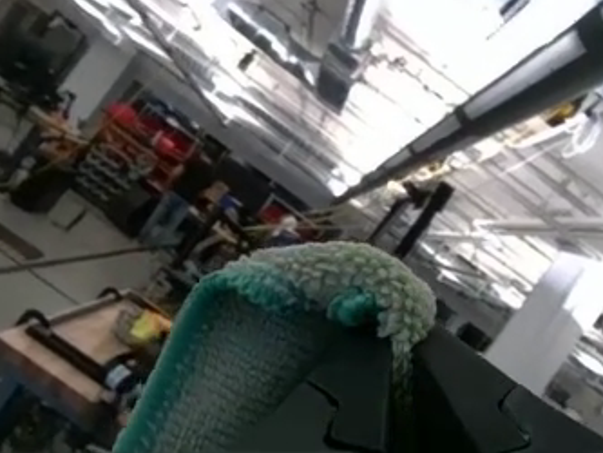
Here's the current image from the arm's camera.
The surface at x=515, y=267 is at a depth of 431.2 centimeters.
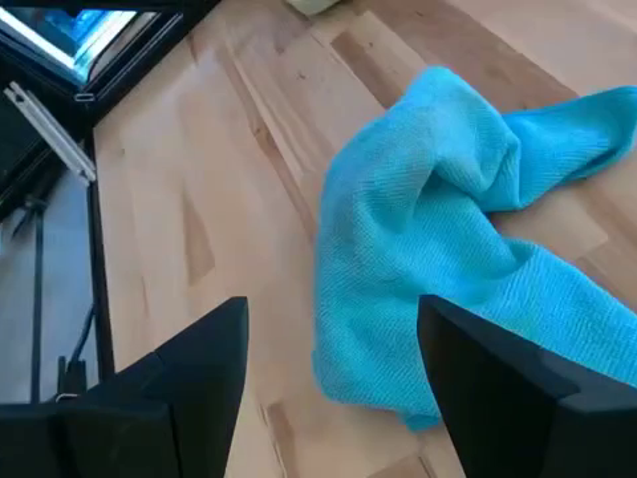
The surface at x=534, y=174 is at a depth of 23.1 centimeters.
